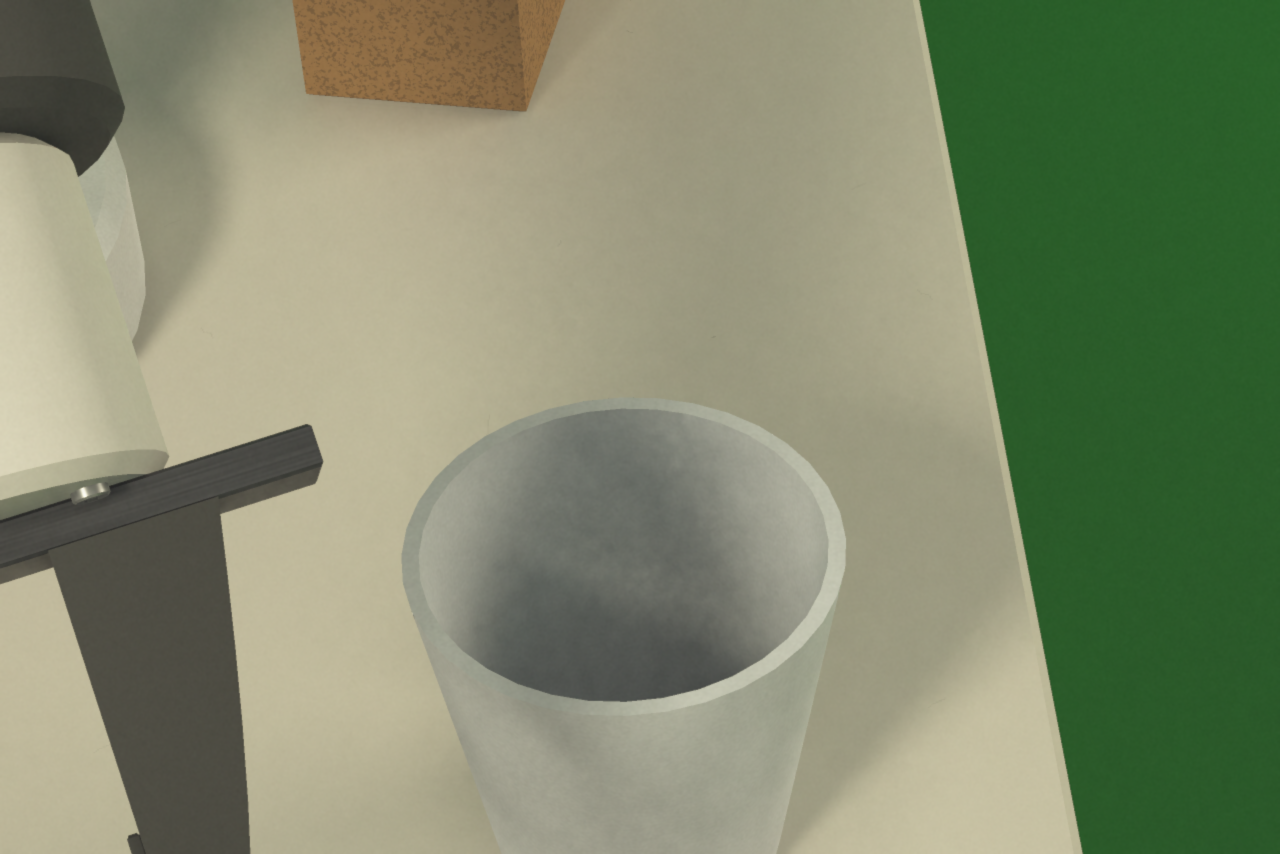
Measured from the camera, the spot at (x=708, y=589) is 21 inches away.
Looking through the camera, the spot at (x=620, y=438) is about 20 inches away.
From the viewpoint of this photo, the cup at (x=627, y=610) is 21 inches away.
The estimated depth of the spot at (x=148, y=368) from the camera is 25 inches.
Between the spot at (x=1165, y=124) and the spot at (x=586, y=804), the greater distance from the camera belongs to the spot at (x=1165, y=124).
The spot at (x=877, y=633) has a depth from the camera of 23 inches.
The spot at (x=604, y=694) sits 22 inches from the camera.
